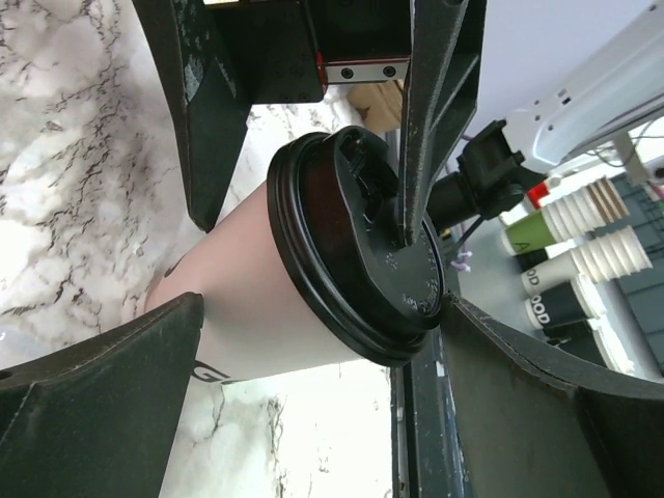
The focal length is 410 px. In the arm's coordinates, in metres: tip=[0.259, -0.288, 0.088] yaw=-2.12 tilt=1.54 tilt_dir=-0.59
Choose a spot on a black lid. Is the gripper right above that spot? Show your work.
Black lid: at (371, 287)
Where the gripper would land: (317, 305)
Offset right in the picture ≈ -0.010 m, after correcting for the viewing angle (in raw pixels, the point is right of the landing spot)
Offset up in the picture ≈ -0.011 m, after correcting for the viewing angle (in raw pixels, the point is above the landing spot)
Picture right, in the arm's axes = (cos(yaw), sin(yaw)) = (cos(-2.12), sin(-2.12)) = (-0.522, -0.853)
Picture up, in the arm's axes = (-sin(yaw), cos(yaw)) = (0.853, -0.522)
Move = offset right * picture right + offset up * picture up = -0.010 * (-0.522, -0.853) + (-0.011) * (0.853, -0.522) = (-0.004, 0.014) m
Target = tip + move = (0.259, -0.288) + (-0.004, 0.014) = (0.255, -0.274) m
Length of the move = sqrt((-0.004)^2 + 0.014^2) = 0.015 m
Lined up (within 0.02 m)? 0.015 < 0.02, so yes
